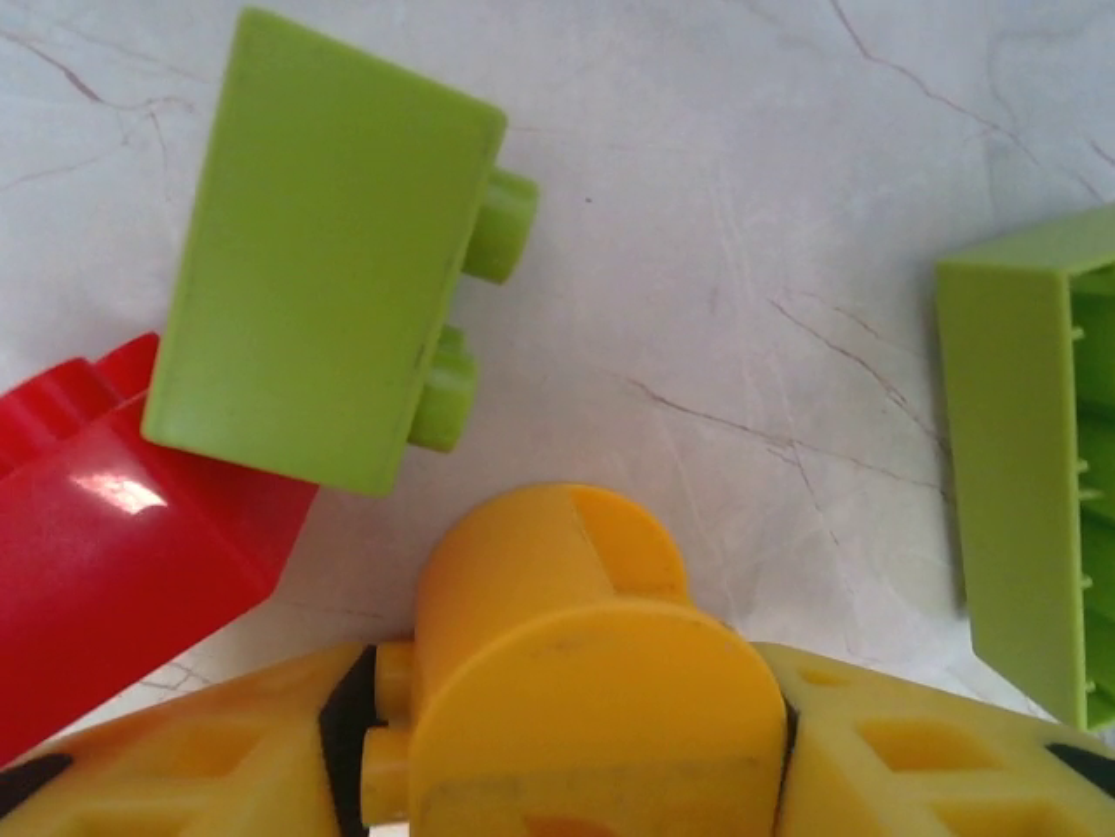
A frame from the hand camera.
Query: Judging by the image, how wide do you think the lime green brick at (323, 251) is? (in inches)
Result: 0.7 in
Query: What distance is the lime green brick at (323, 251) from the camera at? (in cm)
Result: 5.0 cm
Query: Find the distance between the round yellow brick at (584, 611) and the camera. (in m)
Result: 0.061 m
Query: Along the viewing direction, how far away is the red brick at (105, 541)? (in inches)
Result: 2.1 in
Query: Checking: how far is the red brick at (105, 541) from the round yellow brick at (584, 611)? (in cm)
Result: 3.9 cm
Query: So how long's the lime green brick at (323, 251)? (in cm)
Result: 3.1 cm
